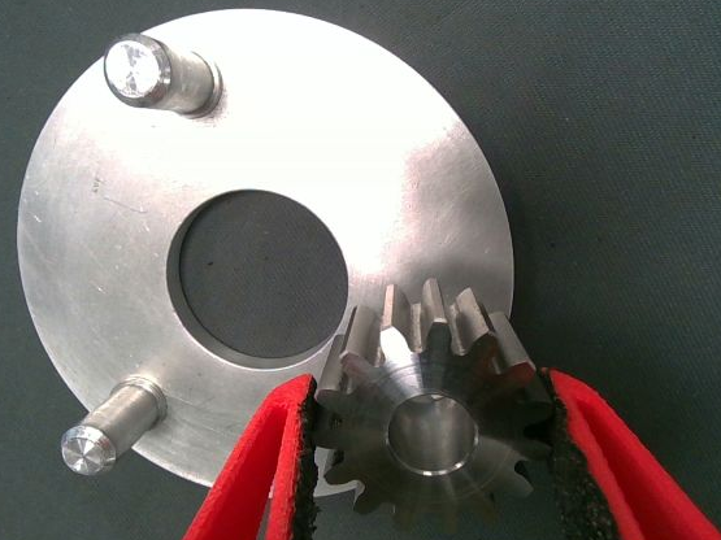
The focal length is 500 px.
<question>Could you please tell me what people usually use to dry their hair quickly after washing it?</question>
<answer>A hair dryer.</answer>
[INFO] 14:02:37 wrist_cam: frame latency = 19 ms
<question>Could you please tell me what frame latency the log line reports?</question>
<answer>The log line reports a frame latency of 19 ms.</answer>
<question>What's the distance to the point at (x=64, y=30) from the camera position?</question>
<answer>The camera is 13.0 centimetres from the point at (x=64, y=30).</answer>
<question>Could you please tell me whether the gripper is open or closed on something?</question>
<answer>The gripper is closed on a metal gear.</answer>
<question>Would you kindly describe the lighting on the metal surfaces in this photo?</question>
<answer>Bright, with strong glare.</answer>
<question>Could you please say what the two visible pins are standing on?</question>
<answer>The two pins are standing on a round, flat metal plate with a hole in the middle.</answer>
<question>Need the closer of the point at (x=554, y=303) and the point at (x=403, y=422) to the camera.</question>
<answer>Looks like the point at (x=403, y=422).</answer>
